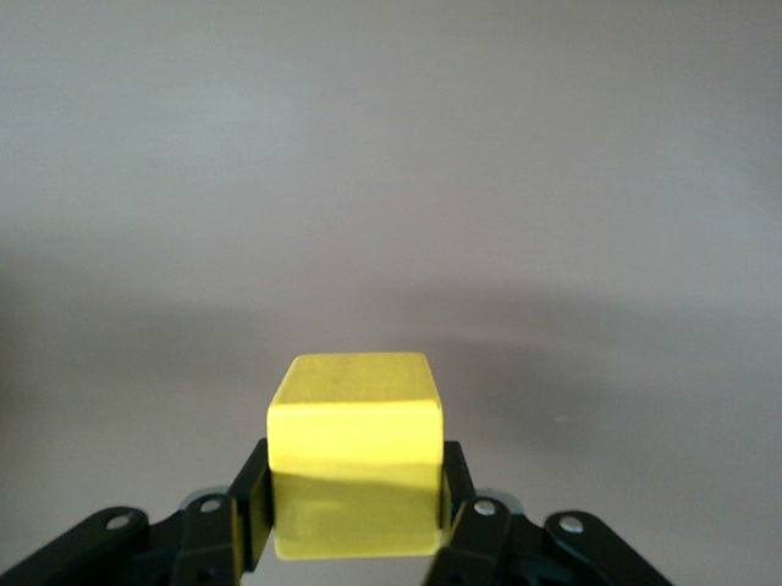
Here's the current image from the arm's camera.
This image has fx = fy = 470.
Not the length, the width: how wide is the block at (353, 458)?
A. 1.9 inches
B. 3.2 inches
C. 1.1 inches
A
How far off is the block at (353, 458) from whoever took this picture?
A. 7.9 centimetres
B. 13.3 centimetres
B
